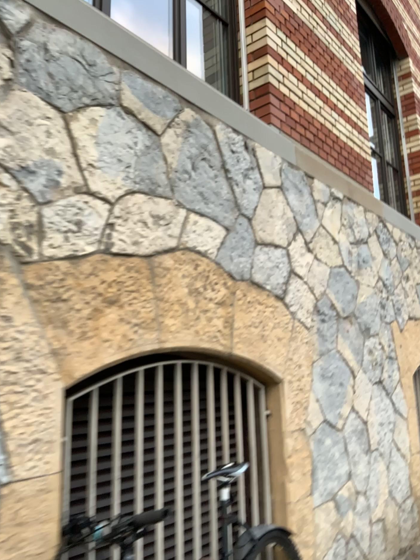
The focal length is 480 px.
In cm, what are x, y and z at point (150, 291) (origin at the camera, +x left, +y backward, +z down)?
(24, -193, 5)

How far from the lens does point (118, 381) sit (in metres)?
1.96

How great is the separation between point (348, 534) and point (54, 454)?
2.16 meters

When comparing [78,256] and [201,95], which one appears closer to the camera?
[78,256]

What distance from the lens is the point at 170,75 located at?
7.31 ft

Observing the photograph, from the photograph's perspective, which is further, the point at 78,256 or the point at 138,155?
the point at 138,155

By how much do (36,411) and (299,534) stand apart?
1699 mm

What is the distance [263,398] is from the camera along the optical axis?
2.46 m

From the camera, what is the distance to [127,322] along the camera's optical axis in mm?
1815

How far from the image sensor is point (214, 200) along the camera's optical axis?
7.66 ft

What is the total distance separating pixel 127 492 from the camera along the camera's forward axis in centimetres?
202

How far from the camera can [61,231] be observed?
1642 mm

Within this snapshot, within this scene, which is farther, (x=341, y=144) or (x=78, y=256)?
(x=341, y=144)

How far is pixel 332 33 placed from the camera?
13.6ft

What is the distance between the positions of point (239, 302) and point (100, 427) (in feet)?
2.80

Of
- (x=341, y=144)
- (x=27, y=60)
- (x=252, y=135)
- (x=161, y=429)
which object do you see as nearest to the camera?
(x=27, y=60)

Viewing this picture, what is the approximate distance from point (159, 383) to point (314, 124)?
250cm

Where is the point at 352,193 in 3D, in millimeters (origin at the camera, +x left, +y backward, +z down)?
(-1076, -3594, -650)

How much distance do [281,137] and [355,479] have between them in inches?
86.1

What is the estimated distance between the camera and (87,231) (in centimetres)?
173

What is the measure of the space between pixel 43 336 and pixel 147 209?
0.71 meters

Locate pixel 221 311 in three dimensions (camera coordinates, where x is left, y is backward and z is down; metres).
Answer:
(-0.05, -2.23, 0.15)

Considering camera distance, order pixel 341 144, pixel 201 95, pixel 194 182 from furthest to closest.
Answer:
pixel 341 144
pixel 201 95
pixel 194 182
